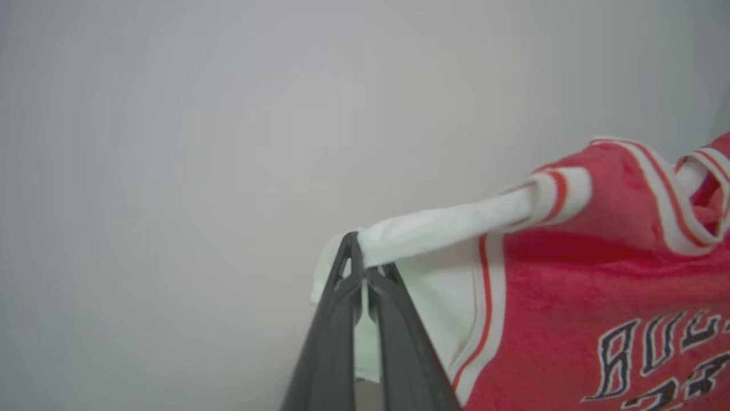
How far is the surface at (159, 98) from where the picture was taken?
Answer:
0.315 m
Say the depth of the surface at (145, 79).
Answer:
0.311 m
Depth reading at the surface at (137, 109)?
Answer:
0.312 m
